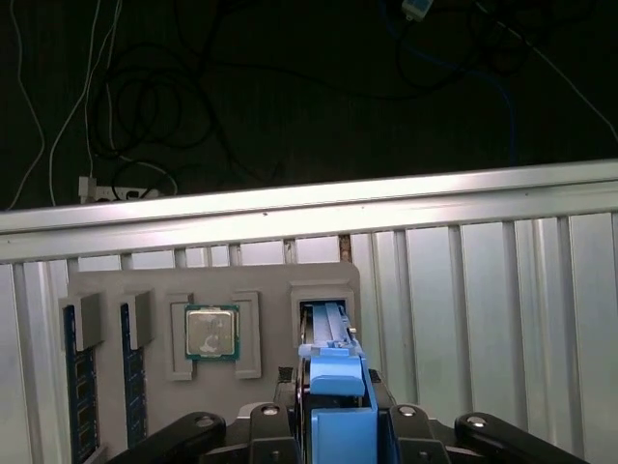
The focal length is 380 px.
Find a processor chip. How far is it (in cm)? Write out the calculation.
Position in the image: (211, 332)
Edges: (184, 332), (238, 332)
Span in pixels = 238 - 184 = 54 px
True span ≈ 3.7 cm
Depth = focal length * true span / span in pixels = 380 * 3.7 / 54 = 26.0 cm
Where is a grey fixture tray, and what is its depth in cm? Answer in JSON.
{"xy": [261, 285], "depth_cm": 27.2}
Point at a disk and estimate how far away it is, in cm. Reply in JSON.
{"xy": [338, 381], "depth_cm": 12.2}
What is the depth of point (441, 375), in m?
0.281
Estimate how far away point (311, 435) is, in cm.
11.3
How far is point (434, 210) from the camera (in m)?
0.279
